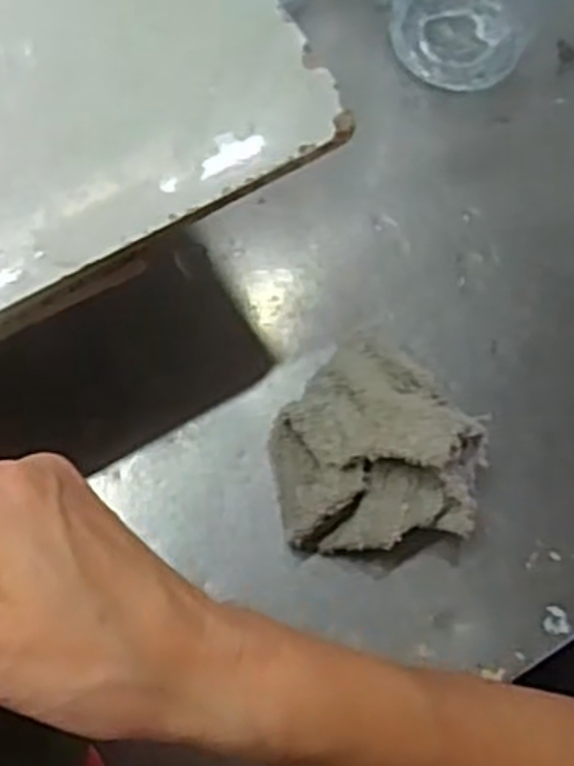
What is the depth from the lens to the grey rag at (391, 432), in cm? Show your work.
Opposite edges: (268, 442), (485, 442)
Real size across the line of sight ≈ 9.0 cm
Size in pixels = 485 - 268 = 217 px
Focal length ≈ 990 px
Depth = focal length * real size / size in pixels = 990 * 9.0 / 217 = 41.1 cm
